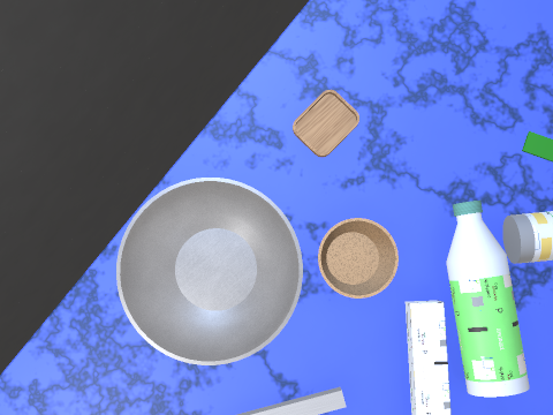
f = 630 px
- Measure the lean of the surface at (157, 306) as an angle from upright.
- 45°
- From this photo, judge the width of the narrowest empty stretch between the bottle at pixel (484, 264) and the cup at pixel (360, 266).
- 5.9 centimetres
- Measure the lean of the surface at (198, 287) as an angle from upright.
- 90°
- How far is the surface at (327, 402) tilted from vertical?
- 90°
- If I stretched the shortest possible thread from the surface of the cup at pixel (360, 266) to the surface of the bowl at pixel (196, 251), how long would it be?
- 1.7 centimetres
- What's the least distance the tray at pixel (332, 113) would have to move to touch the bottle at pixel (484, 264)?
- 13.8 centimetres
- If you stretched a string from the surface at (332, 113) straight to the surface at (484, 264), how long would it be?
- 23.7 centimetres
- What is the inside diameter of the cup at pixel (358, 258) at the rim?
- 7.7 centimetres
